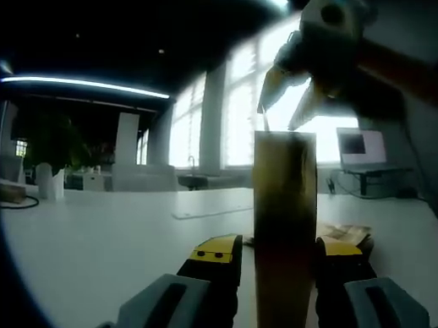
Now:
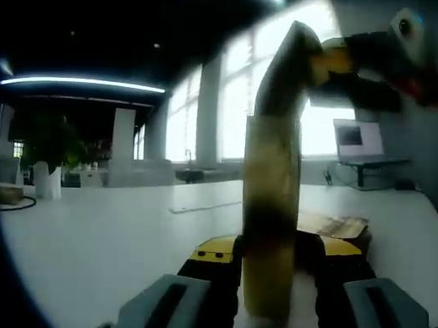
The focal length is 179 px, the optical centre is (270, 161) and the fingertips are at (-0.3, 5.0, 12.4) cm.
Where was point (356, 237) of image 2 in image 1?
[358, 244]
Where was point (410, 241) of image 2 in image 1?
[411, 248]
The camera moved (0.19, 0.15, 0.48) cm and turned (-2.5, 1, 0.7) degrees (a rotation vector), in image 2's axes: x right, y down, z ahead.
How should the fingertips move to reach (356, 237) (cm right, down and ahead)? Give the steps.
Match in image 1: (358, 244)
Lens distortion: too large to triangulate
Estimated depth ≈ 20.3 cm
Right of the camera ≈ 11.4 cm
Down from the camera ≈ 10.1 cm
From the fingertips = (right, down, depth) - fingertips = (11.4, 10.1, 20.3) - (-0.3, 5.0, 12.4) = (11.7, 5.1, 7.9) cm
Between the fingers? no
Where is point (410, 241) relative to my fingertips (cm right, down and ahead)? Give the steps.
Match in image 1: (411, 248)
Lens distortion: too large to triangulate
Estimated depth ≈ 20.4 cm
Right of the camera ≈ 23.0 cm
Down from the camera ≈ 13.2 cm
From the fingertips = (right, down, depth) - fingertips = (23.0, 13.2, 20.4) - (-0.3, 5.0, 12.4) = (23.3, 8.2, 8.0) cm
Between the fingers? no
